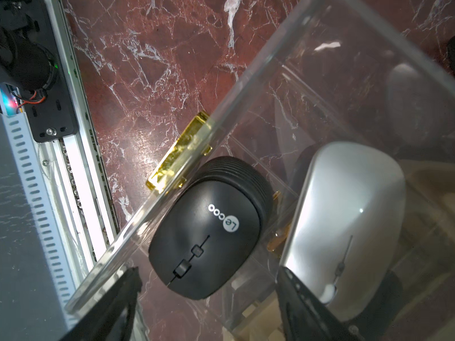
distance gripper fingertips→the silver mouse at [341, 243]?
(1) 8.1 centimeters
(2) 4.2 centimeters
(1)
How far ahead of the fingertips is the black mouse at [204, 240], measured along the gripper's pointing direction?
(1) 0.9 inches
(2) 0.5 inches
(1)
